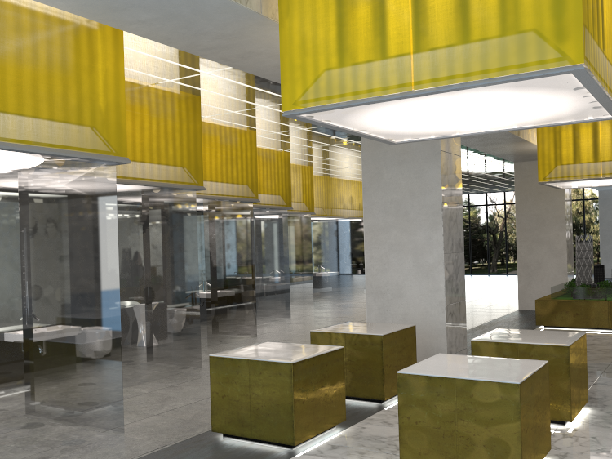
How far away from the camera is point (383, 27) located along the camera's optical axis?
7665mm

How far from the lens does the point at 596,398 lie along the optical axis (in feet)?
40.3

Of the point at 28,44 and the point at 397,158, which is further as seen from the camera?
the point at 397,158

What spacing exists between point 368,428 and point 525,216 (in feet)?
61.0

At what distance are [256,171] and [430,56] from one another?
12.9 m

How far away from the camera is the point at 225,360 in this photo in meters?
9.29

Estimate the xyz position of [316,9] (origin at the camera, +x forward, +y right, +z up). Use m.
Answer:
(8.02, 0.10, 2.46)

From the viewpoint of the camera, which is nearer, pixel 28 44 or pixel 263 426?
pixel 28 44

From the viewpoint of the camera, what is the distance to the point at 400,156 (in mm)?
14619

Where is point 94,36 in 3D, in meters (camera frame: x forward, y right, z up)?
(9.22, -2.86, 2.64)

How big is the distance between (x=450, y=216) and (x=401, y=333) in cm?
344

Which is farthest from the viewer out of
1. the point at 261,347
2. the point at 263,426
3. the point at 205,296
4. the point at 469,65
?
the point at 205,296

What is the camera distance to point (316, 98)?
26.3 ft

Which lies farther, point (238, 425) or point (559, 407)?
point (559, 407)

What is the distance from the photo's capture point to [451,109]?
8570 mm

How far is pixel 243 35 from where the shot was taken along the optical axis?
9.13m

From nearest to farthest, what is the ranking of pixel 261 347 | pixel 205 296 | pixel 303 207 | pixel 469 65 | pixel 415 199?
pixel 469 65 → pixel 261 347 → pixel 415 199 → pixel 205 296 → pixel 303 207

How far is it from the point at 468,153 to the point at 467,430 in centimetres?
2197

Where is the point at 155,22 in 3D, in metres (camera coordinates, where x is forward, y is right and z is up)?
(8.30, -1.81, 2.50)

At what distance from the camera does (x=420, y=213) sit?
14425mm

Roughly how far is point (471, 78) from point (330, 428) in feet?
16.4

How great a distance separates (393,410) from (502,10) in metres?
6.40

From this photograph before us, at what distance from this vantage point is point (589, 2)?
23.8 ft
